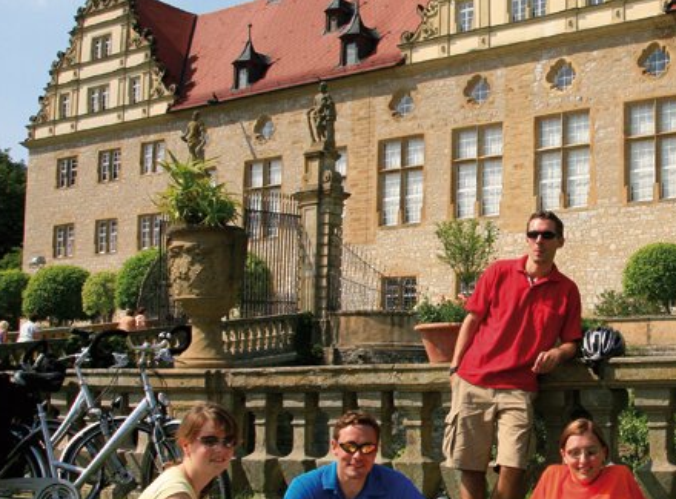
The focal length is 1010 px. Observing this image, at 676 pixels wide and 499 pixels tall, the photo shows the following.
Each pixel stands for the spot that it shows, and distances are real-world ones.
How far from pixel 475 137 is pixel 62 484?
26111mm

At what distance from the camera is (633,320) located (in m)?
20.0

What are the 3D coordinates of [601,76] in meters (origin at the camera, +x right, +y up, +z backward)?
(7.46, 4.93, -28.06)

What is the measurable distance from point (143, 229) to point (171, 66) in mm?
6693

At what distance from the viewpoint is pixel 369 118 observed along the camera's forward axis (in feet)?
109

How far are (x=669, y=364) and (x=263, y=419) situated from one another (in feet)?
9.59

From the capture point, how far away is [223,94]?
3761 centimetres

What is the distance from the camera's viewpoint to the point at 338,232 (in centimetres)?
2018

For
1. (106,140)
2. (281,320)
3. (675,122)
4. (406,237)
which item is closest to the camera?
(281,320)

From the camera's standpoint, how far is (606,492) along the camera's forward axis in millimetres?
3983

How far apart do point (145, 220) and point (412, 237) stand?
39.4 ft

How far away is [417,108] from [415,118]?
35 cm

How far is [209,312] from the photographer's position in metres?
7.90

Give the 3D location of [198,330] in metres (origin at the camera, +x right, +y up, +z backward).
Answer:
(-1.05, -0.63, -7.84)

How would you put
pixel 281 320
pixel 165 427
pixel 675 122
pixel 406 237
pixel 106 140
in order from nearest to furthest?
pixel 165 427 < pixel 281 320 < pixel 675 122 < pixel 406 237 < pixel 106 140

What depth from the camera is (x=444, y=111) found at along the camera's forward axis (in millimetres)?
31486

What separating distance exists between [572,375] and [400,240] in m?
26.7

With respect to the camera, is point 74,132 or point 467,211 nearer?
point 467,211

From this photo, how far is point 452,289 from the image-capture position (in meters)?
29.9

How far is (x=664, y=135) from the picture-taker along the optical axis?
27.0m

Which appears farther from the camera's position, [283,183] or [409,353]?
[283,183]

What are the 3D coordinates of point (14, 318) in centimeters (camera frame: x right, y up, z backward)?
(-1127, -246, -3680)

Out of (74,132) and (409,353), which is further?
(74,132)
